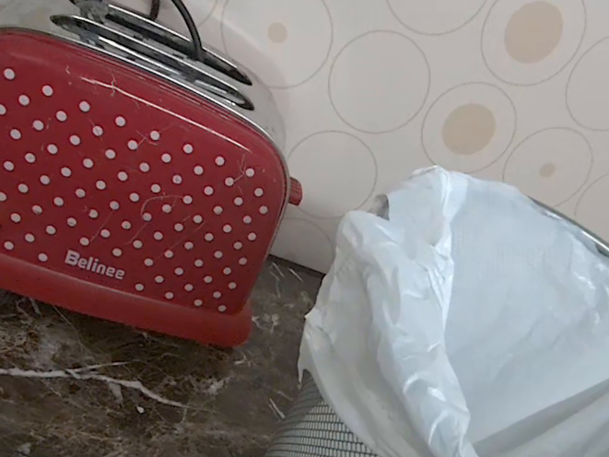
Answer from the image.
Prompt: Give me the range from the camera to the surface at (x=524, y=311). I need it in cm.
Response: 39.5 centimeters

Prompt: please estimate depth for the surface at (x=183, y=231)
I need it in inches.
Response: 19.5 inches

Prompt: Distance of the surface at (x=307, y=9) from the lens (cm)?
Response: 58.9 centimeters

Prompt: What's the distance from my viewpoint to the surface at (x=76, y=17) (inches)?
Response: 19.3 inches

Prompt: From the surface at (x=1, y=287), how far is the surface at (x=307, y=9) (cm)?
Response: 34.6 centimeters

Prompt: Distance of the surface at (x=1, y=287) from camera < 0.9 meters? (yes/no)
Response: Yes

